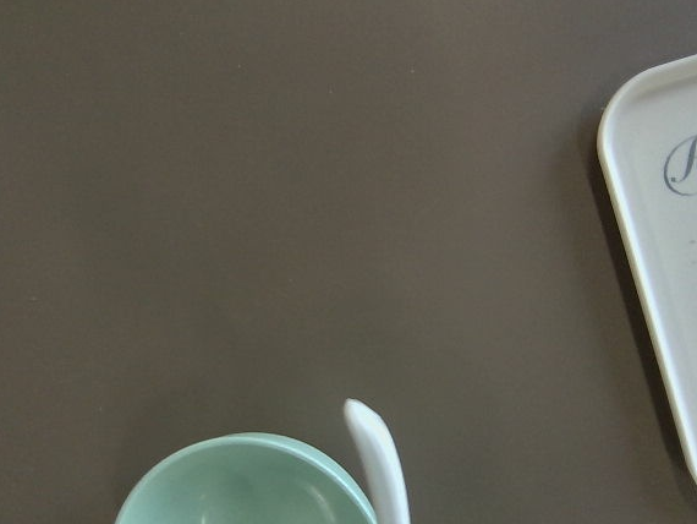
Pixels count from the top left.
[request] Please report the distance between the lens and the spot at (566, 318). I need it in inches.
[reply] 11.2
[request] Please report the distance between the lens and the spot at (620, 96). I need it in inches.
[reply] 10.6
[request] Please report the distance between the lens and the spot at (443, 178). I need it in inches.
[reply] 11.6
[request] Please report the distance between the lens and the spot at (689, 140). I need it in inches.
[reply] 10.8
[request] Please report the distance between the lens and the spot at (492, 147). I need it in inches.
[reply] 11.4
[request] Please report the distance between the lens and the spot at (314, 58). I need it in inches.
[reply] 12.0
